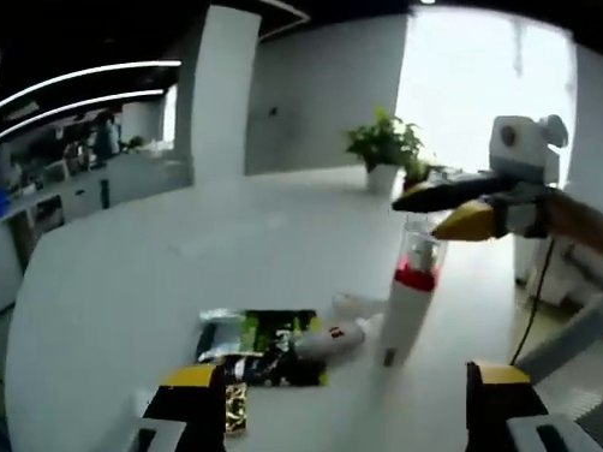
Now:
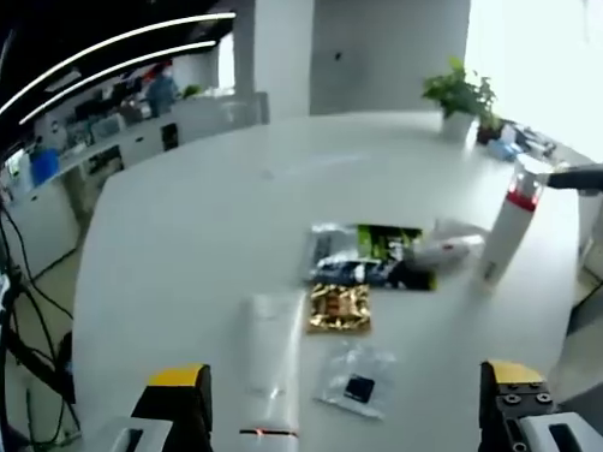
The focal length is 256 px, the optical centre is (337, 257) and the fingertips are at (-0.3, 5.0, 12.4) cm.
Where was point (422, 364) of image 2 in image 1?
out of view
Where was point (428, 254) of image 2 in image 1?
[312, 345]
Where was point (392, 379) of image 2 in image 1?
out of view
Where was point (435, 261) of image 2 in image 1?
[322, 352]
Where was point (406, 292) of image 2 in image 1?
[290, 389]
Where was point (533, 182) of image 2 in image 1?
[432, 250]
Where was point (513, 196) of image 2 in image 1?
[405, 274]
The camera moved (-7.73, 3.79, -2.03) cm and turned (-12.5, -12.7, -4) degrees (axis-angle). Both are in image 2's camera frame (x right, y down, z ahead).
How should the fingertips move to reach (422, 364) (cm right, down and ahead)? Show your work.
In image 1: out of view, so can't triangulate
Depth by eye ≈ 21.0 cm
Right of the camera ≈ 7.8 cm
Down from the camera ≈ 9.8 cm
From the fingertips = (right, down, depth) - fingertips = (7.8, 9.8, 21.0) - (-0.3, 5.0, 12.4) = (8.1, 4.8, 8.6) cm
Would closing now pinch that exact spot? no
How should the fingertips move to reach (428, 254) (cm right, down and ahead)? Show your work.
In image 1: (312, 345)
Lens distortion: too large to triangulate
Depth by eye ≈ 28.5 cm
Right of the camera ≈ 10.6 cm
Down from the camera ≈ -0.4 cm
From the fingertips = (right, down, depth) - fingertips = (10.6, -0.4, 28.5) - (-0.3, 5.0, 12.4) = (10.9, -5.4, 16.1) cm
Would closing now pinch that exact spot? no
